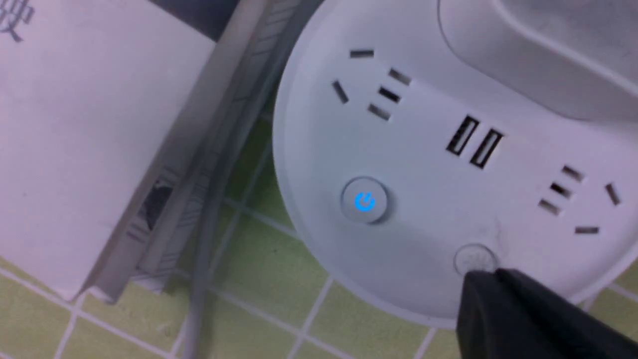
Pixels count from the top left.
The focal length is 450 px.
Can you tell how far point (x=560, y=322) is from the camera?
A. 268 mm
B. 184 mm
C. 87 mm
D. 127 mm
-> C
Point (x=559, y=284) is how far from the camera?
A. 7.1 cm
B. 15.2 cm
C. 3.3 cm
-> B
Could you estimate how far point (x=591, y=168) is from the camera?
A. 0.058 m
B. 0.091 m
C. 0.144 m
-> C
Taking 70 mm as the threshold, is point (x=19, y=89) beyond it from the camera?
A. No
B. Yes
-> B
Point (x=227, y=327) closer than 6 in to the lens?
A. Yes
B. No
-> B
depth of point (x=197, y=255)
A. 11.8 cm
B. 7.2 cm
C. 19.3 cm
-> C
